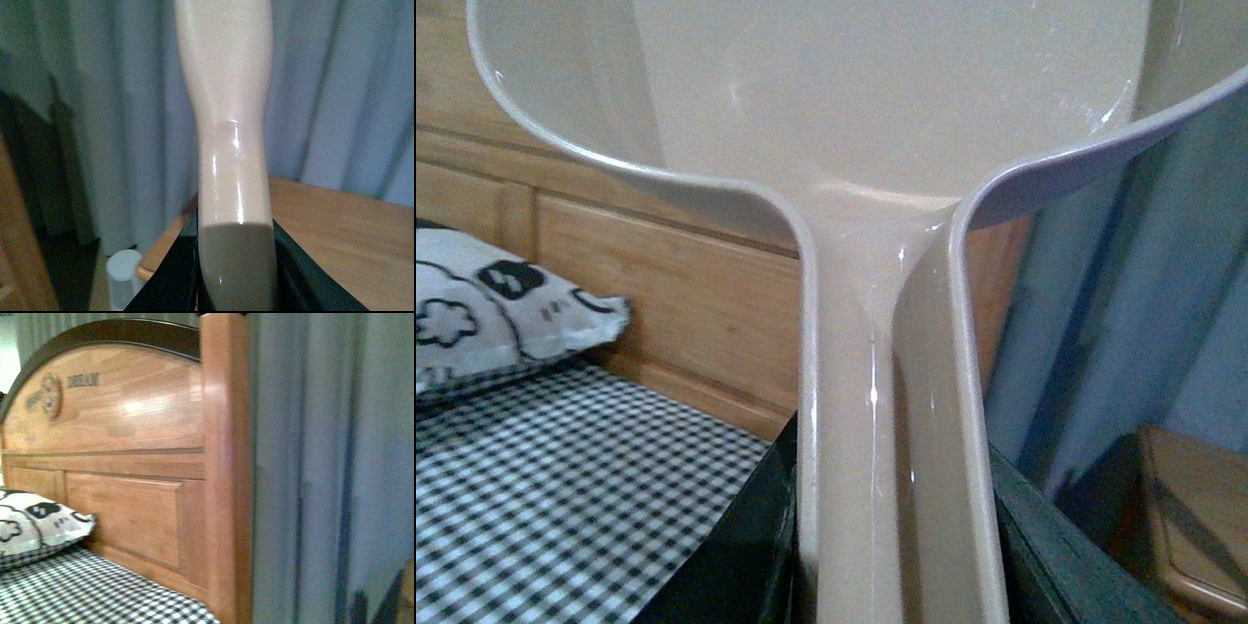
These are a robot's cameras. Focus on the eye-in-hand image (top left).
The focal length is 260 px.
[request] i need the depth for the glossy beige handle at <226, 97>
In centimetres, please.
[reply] Roughly 8.6 centimetres from the viewpoint.
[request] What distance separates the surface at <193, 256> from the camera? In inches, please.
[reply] The depth is 2.8 inches.
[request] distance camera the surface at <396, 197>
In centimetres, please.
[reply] About 58.6 centimetres from the camera.
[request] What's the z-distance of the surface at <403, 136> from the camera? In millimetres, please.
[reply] Its depth is about 545 millimetres.
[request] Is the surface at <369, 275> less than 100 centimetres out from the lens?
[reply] Yes.
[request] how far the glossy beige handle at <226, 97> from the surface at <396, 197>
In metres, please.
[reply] Around 0.669 metres, point to point.
